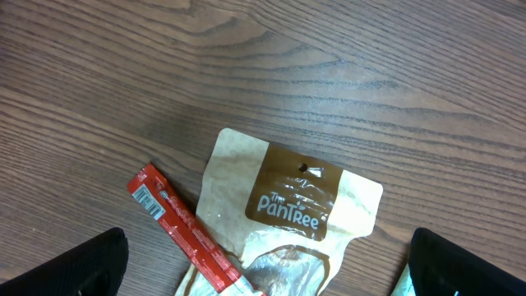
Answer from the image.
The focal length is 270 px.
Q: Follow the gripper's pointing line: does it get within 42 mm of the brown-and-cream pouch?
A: no
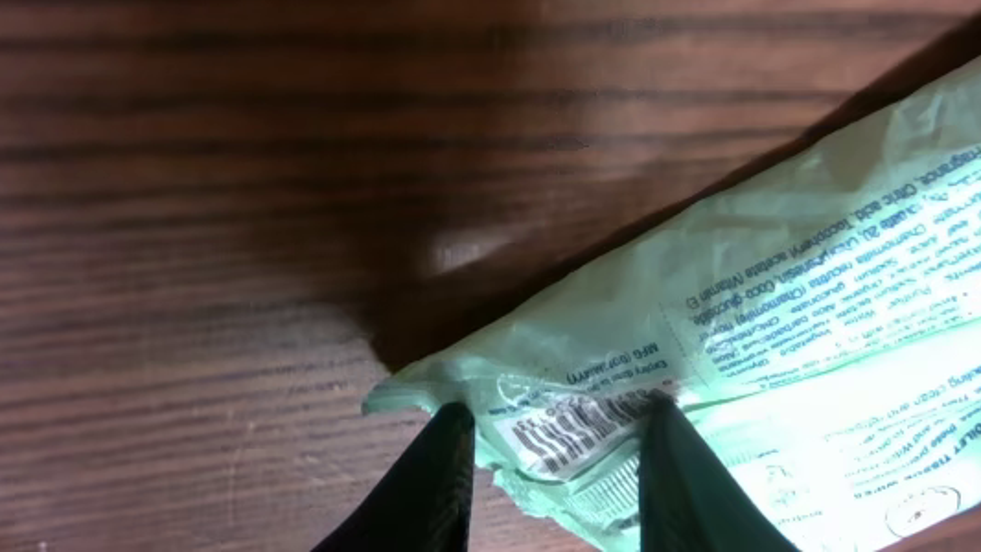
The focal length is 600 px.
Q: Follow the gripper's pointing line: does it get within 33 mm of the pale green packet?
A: no
